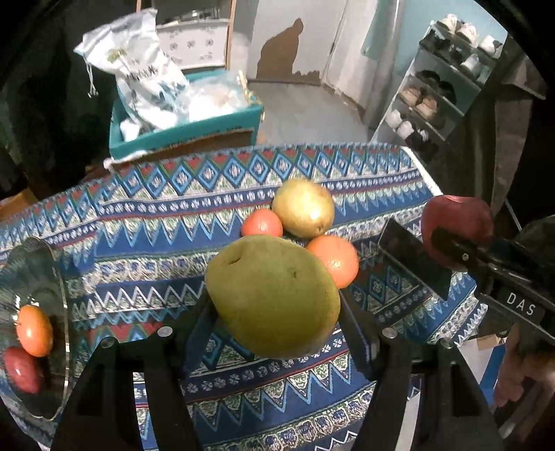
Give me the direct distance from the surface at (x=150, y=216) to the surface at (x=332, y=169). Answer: They're about 11.0 inches apart.
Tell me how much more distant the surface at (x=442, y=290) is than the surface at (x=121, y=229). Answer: Estimated 2.3 inches.
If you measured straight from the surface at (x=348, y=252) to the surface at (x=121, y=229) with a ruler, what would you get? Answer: 10.1 inches
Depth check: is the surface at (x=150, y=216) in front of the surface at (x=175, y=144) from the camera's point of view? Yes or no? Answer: Yes.
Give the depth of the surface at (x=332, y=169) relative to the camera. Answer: Depth: 12.9 inches.
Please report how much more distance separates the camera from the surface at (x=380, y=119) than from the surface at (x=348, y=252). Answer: 36.3 inches, approximately.
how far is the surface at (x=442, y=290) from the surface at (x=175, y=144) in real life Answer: My estimate is 22.3 inches.
